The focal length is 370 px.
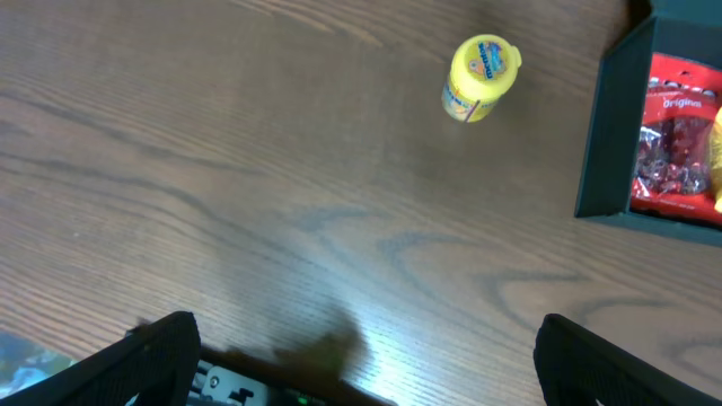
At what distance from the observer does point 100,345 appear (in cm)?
40.7

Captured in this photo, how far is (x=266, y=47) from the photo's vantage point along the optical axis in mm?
425

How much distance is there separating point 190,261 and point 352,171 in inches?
8.16

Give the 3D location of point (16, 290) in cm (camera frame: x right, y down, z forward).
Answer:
(-40.2, 10.1, 42.0)

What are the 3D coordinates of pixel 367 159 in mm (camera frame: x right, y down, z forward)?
(4, -48, 405)

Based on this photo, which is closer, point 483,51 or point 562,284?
point 483,51

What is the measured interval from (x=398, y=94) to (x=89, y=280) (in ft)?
1.346

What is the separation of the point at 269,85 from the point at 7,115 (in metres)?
0.324

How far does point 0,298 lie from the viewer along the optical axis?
42.0cm

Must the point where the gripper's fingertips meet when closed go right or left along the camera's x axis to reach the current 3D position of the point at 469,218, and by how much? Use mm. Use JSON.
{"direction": "right", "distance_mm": 114}

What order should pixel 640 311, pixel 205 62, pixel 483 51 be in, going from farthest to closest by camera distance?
pixel 205 62
pixel 640 311
pixel 483 51

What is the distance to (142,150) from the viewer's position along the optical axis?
1.390 feet

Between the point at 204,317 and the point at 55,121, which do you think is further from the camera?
the point at 55,121

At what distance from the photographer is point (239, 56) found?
42.6cm

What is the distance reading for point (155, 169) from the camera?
1.380ft

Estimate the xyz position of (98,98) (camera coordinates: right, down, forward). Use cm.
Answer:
(-31.7, -12.5, 43.3)

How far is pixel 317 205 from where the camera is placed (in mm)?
404

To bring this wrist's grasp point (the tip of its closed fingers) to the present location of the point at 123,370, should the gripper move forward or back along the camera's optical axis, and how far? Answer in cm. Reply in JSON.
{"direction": "back", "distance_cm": 2.5}

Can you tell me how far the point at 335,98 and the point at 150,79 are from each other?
22.4cm

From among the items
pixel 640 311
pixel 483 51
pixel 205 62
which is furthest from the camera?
pixel 205 62

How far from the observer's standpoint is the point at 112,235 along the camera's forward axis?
417mm

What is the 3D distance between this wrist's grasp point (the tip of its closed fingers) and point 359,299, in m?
0.305

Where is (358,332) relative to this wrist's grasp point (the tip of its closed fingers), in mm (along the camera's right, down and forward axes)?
(-5, 104, 294)

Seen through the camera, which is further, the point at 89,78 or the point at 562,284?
the point at 89,78

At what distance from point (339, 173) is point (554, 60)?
26.8 centimetres

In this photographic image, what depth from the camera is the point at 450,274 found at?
0.388 meters

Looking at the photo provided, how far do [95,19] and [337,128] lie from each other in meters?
0.332
